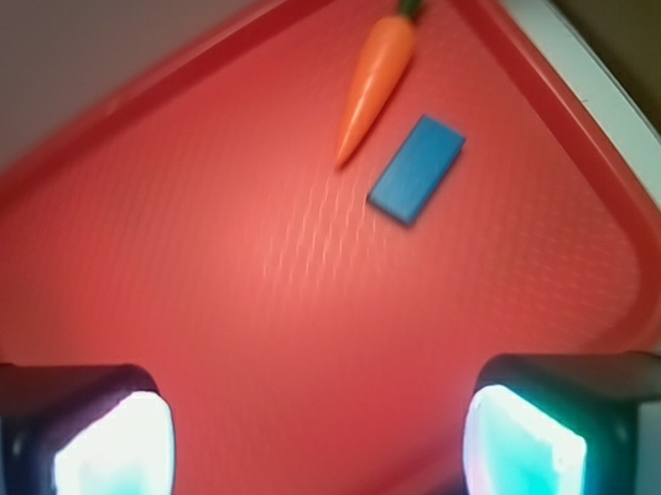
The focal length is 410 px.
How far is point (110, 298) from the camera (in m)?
0.260
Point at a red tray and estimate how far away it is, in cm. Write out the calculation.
Pixel: (239, 353)
Edges: (162, 62), (444, 483)
Size in pixels = √((444 - 162)² + (483 - 62)²) = 507 px
True size ≈ 30.9 cm
Depth = focal length × true size / size in pixels = 410 × 30.9 / 507 = 25.0 cm
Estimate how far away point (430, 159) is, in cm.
23.9
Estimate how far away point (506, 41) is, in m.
0.243
